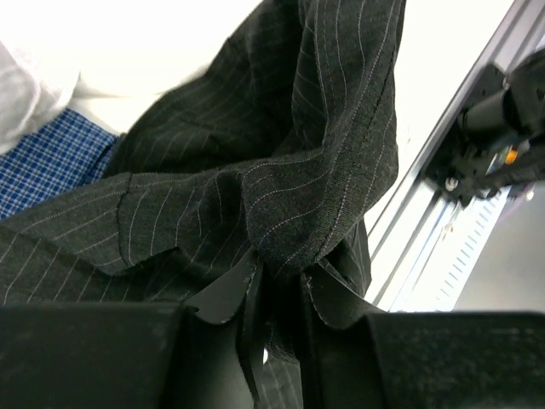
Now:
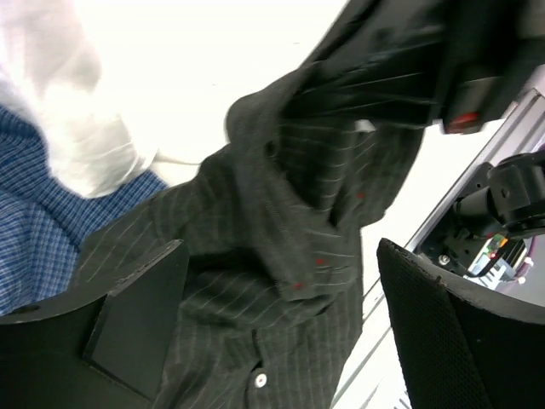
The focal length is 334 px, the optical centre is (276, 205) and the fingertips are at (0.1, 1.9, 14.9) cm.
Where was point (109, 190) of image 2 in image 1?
[3, 146]
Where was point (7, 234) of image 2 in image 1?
out of view
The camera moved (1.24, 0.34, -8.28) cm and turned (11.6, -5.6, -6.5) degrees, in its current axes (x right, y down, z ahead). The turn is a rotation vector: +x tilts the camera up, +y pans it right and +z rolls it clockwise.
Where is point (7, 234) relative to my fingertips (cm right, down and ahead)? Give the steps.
Match in image 1: out of view, so can't triangulate
Depth ≈ 28.2 cm
Right of the camera ≈ -23.1 cm
Down from the camera ≈ 2.5 cm
Offset = (right, down, depth) - fingertips = (-23.1, 2.5, 28.2) - (0.1, 1.9, 14.9) = (-23.2, 0.6, 13.3) cm
Would closing now pinch that exact spot? no
